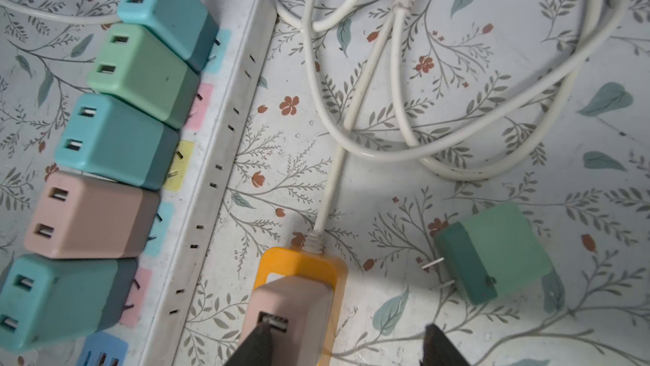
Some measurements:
From fingertips to the white power strip at pixel (237,0), what's the distance? [centimetres] Use a full sentence.
Answer:
Distance from the claw tips to the white power strip at pixel (237,0) is estimated at 23.2 cm.
Estimate depth: the mint green plug at pixel (139,72). [centimetres] Use a full sentence.
Answer:
From where the picture was taken, the mint green plug at pixel (139,72) is about 14.6 cm away.
Looking at the wrist camera feed, what's the up/down separation between the mint green plug at pixel (139,72) and the gripper's pointing line? [centimetres] Use a full sentence.
Answer:
For the arm to point straight at the mint green plug at pixel (139,72), its up/down shift in the gripper's own frame is 8.1 cm up.
